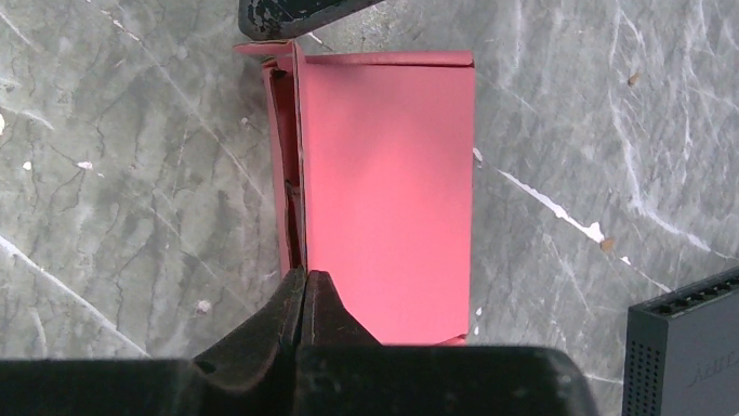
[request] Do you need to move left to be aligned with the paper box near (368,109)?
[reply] Nope.
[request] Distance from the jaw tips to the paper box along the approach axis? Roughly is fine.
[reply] About 2 inches.
